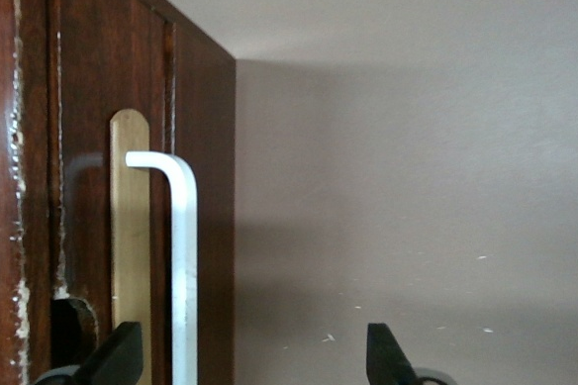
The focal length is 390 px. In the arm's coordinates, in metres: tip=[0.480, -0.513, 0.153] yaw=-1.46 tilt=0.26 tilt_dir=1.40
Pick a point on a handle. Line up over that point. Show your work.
Handle: pixel (184, 283)
Spot straight below the gripper: (313, 268)
Gap right in the picture: about -0.035 m
Gap up in the picture: about 0.024 m (measured in the arm's xy plane; from this camera angle, the point appears below the landing spot)
Picture right, in the arm's axes = (cos(yaw), sin(yaw)) = (cos(-1.46), sin(-1.46)) = (0.111, -0.994)
Picture up, in the arm's axes = (-sin(yaw), cos(yaw)) = (0.994, 0.111)
Move = gap right * picture right + gap up * picture up = -0.035 * (0.111, -0.994) + 0.024 * (0.994, 0.111) = (0.020, 0.037) m
New position = tip + move = (0.480, -0.513) + (0.020, 0.037) = (0.500, -0.476) m
Length of the move = sqrt(0.020^2 + 0.037^2) = 0.042 m
Lined up to begin with (within 0.02 m)? 0.042 >= 0.02, so no
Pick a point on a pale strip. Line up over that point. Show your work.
Pale strip: pixel (129, 254)
Spot straight below the gripper: (313, 268)
Gap right in the picture: about -0.061 m
Gap up in the picture: about 0.037 m
Picture right, in the arm's axes = (cos(yaw), sin(yaw)) = (cos(-1.46), sin(-1.46)) = (0.111, -0.994)
Picture up, in the arm's axes = (-sin(yaw), cos(yaw)) = (0.994, 0.111)
Move = gap right * picture right + gap up * picture up = -0.061 * (0.111, -0.994) + 0.037 * (0.994, 0.111) = (0.030, 0.065) m
New position = tip + move = (0.480, -0.513) + (0.030, 0.065) = (0.510, -0.448) m
Length of the move = sqrt(0.030^2 + 0.065^2) = 0.072 m
Lined up to begin with (within 0.02 m)? 0.072 >= 0.02, so no
